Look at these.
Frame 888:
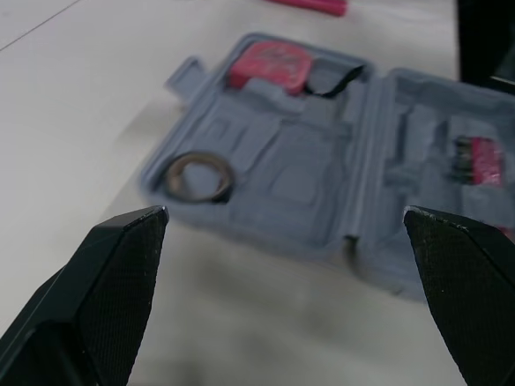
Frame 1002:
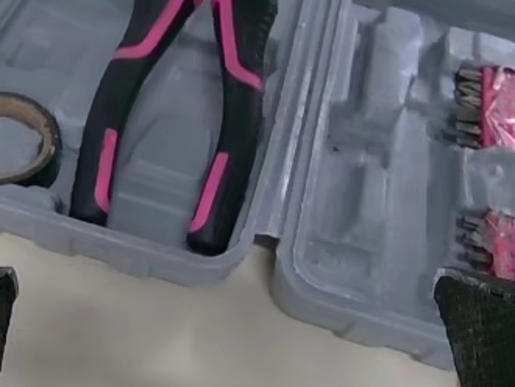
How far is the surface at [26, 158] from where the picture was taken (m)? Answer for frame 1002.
0.200 m.

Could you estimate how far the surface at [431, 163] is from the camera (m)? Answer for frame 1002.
0.246 m.

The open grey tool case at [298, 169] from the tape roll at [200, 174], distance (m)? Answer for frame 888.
0.064 m.

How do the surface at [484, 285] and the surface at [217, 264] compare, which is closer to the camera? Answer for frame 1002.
The surface at [484, 285].

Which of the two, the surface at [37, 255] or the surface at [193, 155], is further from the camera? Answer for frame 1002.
The surface at [193, 155].

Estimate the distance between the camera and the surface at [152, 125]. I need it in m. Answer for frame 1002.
0.224 m.

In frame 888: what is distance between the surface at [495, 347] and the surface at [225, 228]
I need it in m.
0.140 m.

